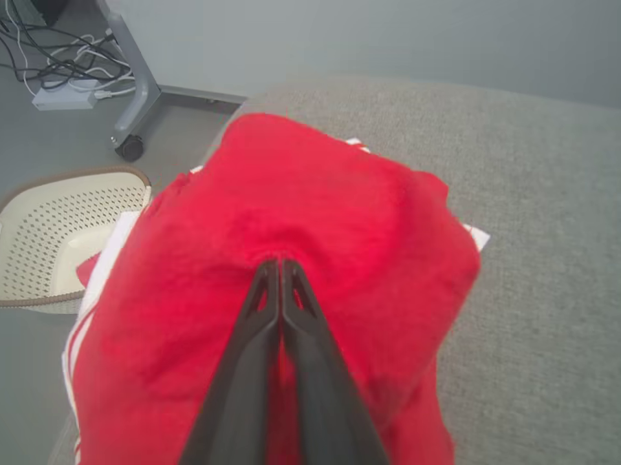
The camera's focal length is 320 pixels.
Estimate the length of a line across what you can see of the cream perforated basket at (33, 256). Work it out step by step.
Actual span ≈ 26.4 cm
Edge pixels: (1, 306), (90, 170)
Apparent span = √((90 - 1)² + (306 - 170)²) = 163 px
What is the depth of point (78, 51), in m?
0.98
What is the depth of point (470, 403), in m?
0.15
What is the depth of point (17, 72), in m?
0.99
